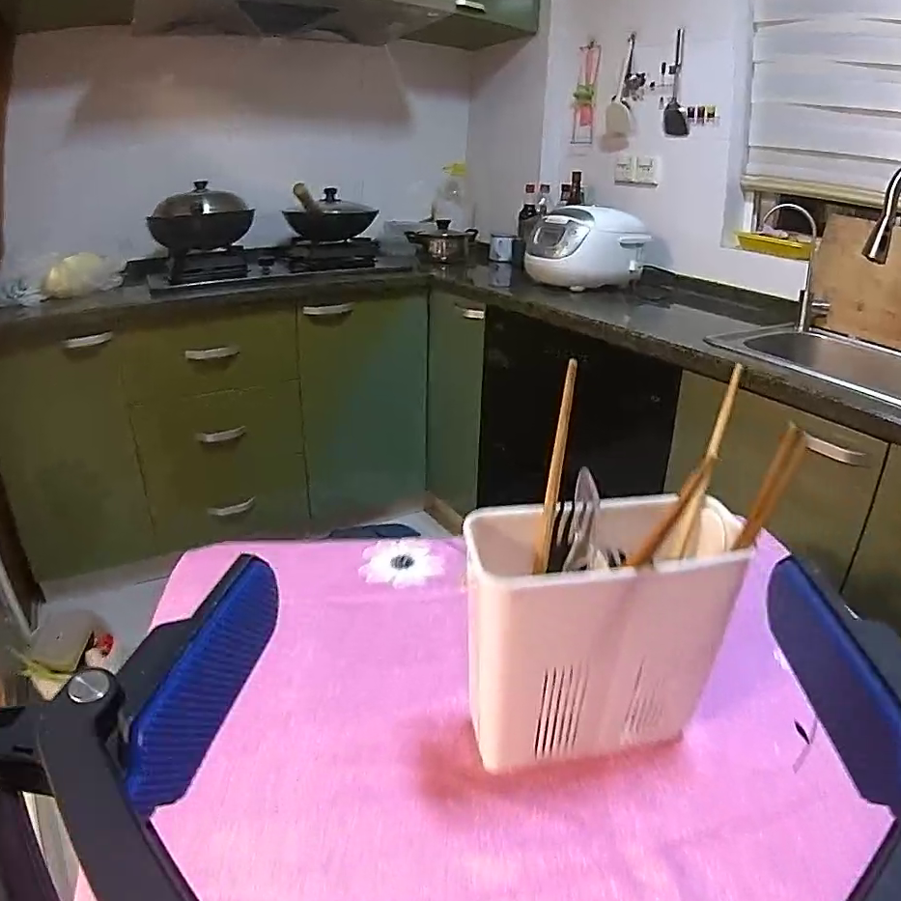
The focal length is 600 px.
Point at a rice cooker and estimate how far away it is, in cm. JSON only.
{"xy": [583, 244], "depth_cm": 143.3}
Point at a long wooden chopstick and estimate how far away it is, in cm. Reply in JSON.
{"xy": [642, 554], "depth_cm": 26.0}
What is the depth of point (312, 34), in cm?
165.0
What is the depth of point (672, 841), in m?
0.259
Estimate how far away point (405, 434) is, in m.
1.801
